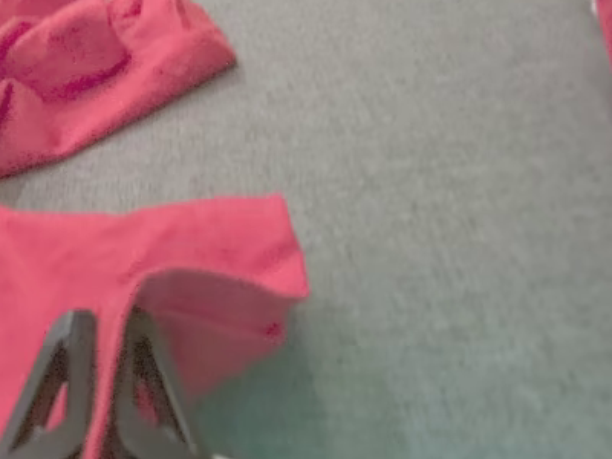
pixel column 132, row 138 depth (from camera) ... 22.3 centimeters
pixel column 352, row 190 depth ... 19.7 centimeters
pixel column 78, row 32 depth value ... 23.8 centimeters
depth at pixel column 270, row 409 ... 15.0 centimeters
3D dist pixel column 78, row 32 to pixel column 132, row 138 ... 4.5 centimeters
pixel column 159, row 136 z distance from camera ... 22.4 centimeters
pixel column 139, row 42 camera depth ... 25.4 centimeters
